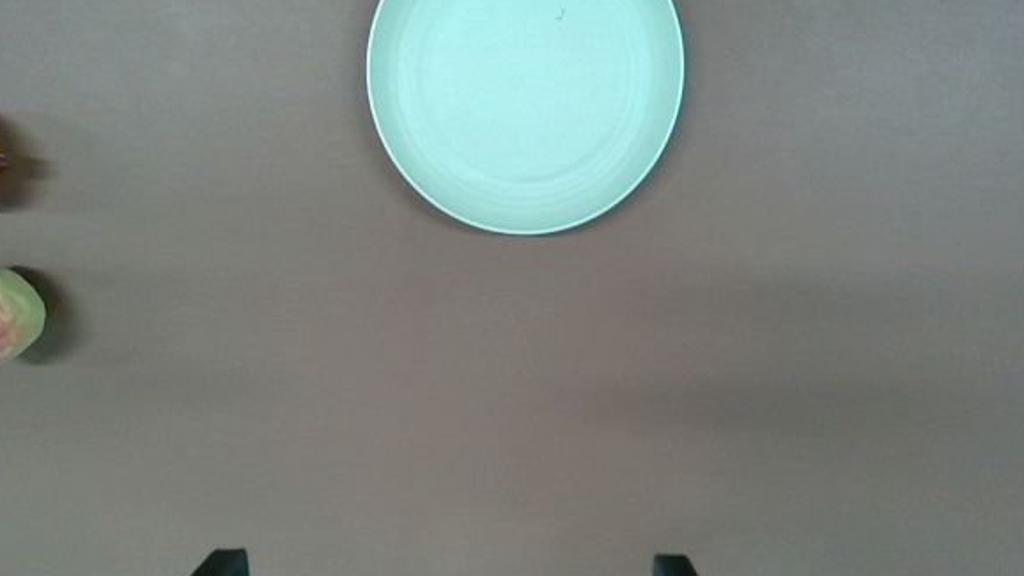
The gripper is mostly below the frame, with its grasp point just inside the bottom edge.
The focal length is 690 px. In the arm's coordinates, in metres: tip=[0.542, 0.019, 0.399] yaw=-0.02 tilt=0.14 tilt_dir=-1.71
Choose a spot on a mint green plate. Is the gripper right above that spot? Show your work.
Mint green plate: pixel (527, 41)
Going straight down, the gripper lands at: (491, 269)
Error right in the picture: about 0.030 m
Error up in the picture: about 0.171 m
Picture right, in the arm's axes = (cos(yaw), sin(yaw)) = (cos(-0.02), sin(-0.02)) = (1.000, -0.020)
Picture up, in the arm's axes = (-sin(yaw), cos(yaw)) = (0.020, 1.000)
Move = error right * picture right + error up * picture up = 0.030 * (1.000, -0.020) + 0.171 * (0.020, 1.000) = (0.033, 0.170) m
Goal = tip + move = (0.542, 0.019) + (0.033, 0.170) = (0.575, 0.189) m
Distance to move = sqrt(0.033^2 + 0.170^2) = 0.173 m
Lined up (within 0.02 m)? 0.173 >= 0.02, so no
